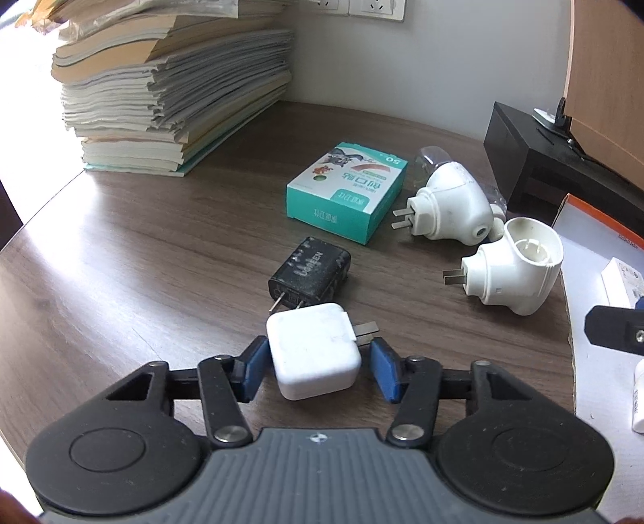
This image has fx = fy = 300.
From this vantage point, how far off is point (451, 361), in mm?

Somewhere near 165 millimeters.

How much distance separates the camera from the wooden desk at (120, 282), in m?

0.196 meters from the camera.

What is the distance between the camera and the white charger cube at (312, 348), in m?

It's roughly 0.135 meters from the lens.

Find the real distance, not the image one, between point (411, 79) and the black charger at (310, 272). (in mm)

About 399 millimeters, straight-line.

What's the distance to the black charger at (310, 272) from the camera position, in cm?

Estimated at 18.0 centimeters.

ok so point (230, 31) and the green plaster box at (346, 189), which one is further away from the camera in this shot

Point (230, 31).

